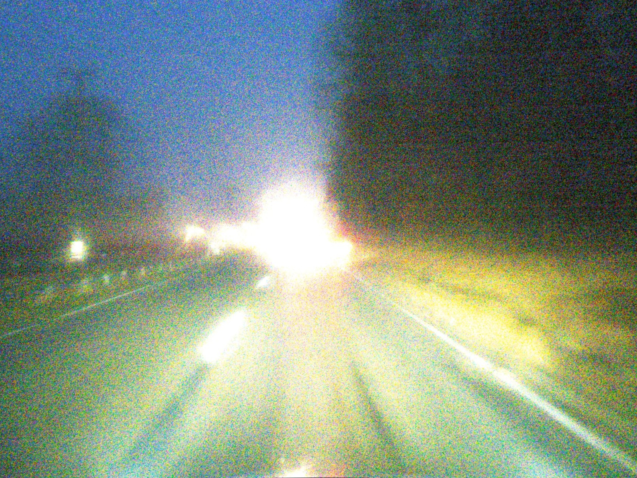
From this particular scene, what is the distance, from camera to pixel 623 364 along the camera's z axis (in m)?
7.22

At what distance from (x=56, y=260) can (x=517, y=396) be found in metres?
16.0

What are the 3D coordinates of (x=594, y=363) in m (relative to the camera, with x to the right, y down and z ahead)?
(3.29, 1.41, 7.67)

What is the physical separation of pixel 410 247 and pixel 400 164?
1355 cm

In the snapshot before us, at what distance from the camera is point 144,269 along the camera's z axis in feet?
79.3

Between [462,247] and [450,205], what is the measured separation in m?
4.96

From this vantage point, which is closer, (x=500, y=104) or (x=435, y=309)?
(x=435, y=309)

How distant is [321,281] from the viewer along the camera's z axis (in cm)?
2955

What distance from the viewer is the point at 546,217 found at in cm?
1821

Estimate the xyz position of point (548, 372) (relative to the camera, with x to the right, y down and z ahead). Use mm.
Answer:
(2577, 1422, 7210)

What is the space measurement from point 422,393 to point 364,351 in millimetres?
2335

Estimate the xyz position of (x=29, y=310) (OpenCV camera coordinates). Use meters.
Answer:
(-5.91, 1.38, 13.14)

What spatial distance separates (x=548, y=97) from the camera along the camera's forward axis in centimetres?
2196

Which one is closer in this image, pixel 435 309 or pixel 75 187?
pixel 435 309

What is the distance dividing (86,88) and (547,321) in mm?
17792

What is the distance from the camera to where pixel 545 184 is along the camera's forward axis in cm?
1823

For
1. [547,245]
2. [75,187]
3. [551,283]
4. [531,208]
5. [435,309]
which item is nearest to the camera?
[435,309]

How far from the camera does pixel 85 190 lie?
73.8 feet

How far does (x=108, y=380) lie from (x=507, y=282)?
35.2 feet

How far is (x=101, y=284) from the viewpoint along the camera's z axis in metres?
18.0

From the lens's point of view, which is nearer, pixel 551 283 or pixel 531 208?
pixel 551 283

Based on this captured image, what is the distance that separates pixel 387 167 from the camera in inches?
1811

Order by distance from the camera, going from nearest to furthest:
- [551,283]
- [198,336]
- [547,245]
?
[198,336] → [551,283] → [547,245]
